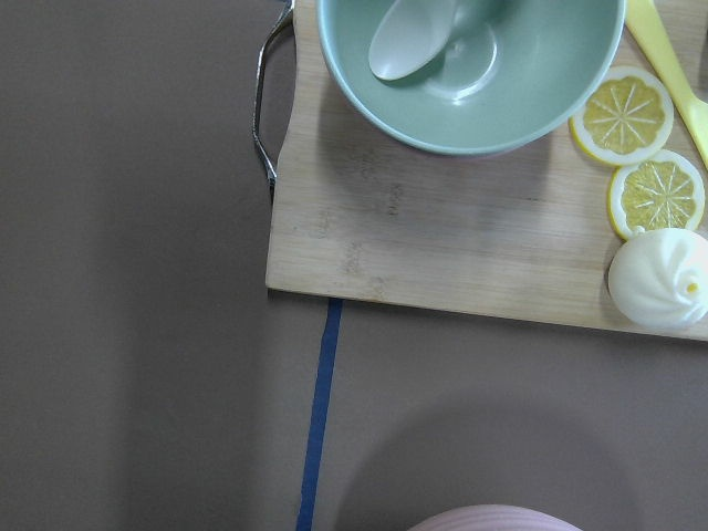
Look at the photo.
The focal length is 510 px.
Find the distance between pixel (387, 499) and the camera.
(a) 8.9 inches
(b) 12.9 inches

(b) 12.9 inches

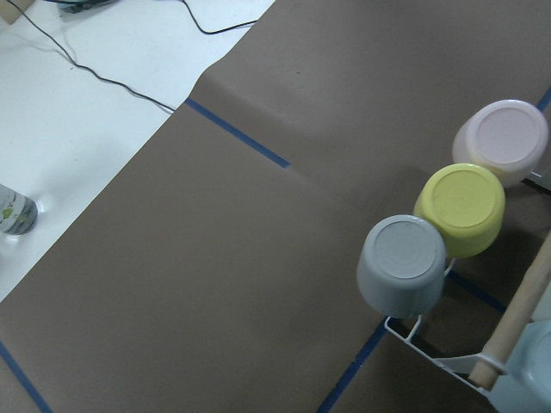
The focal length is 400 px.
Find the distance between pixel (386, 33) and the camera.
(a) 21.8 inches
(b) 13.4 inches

(a) 21.8 inches

